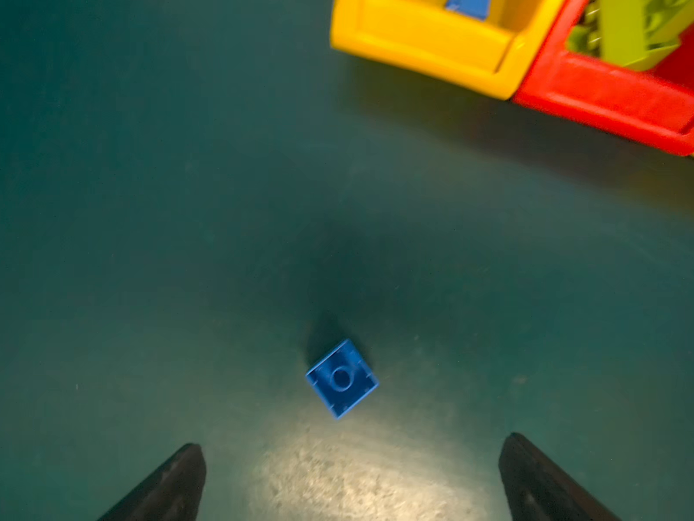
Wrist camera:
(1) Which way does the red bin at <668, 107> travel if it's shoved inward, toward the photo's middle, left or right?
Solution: left
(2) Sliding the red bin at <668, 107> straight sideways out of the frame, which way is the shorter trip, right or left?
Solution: right
